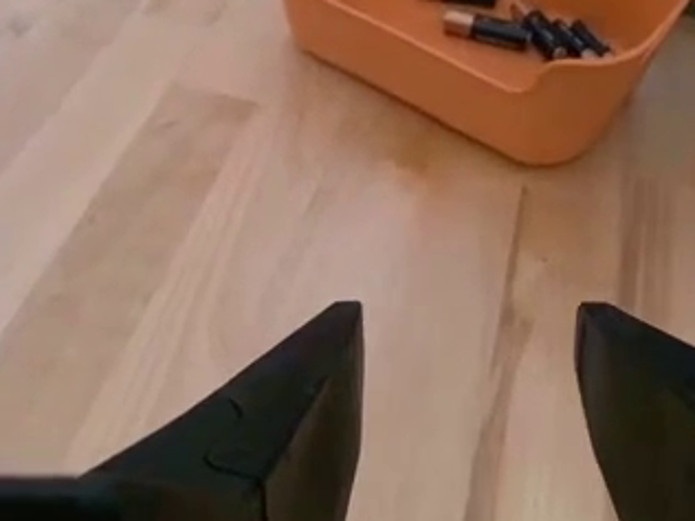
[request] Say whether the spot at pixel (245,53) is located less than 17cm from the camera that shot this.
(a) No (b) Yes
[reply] a
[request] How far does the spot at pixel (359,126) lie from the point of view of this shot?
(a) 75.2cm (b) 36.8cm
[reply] b
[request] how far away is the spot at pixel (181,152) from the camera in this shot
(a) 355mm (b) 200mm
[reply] a
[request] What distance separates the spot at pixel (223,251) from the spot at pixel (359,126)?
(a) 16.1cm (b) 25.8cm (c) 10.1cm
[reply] c
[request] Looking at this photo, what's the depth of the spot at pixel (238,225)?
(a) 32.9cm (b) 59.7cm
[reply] a
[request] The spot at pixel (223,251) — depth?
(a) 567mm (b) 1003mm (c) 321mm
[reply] c
